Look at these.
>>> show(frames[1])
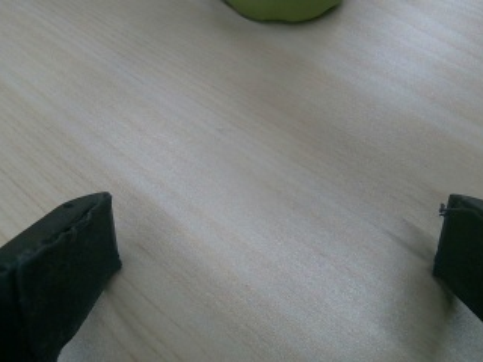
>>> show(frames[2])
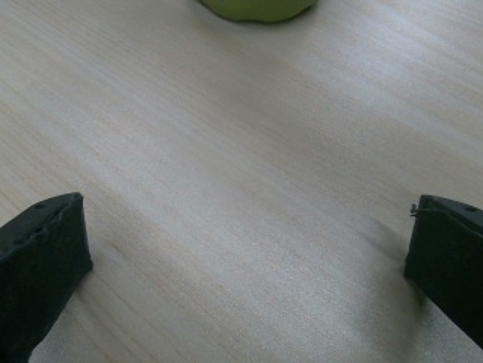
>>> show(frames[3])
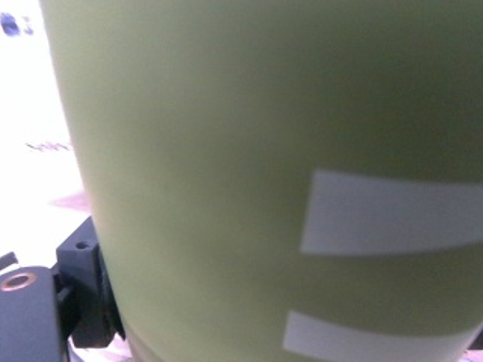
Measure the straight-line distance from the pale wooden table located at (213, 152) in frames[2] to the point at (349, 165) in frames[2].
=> 1.8 in
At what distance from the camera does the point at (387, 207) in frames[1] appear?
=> 4.1 in
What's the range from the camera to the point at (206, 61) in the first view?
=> 5.3 in
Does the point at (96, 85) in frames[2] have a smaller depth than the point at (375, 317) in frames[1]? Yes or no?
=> No
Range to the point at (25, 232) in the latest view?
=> 14.0 in
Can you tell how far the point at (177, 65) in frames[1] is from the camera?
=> 5.2 in
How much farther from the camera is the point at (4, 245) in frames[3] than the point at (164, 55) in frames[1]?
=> 8.0 in
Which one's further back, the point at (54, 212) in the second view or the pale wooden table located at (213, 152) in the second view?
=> The pale wooden table located at (213, 152) in the second view
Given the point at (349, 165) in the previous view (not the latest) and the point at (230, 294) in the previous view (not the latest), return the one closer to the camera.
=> The point at (230, 294) in the previous view (not the latest)
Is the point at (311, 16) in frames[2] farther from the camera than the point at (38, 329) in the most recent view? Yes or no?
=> Yes
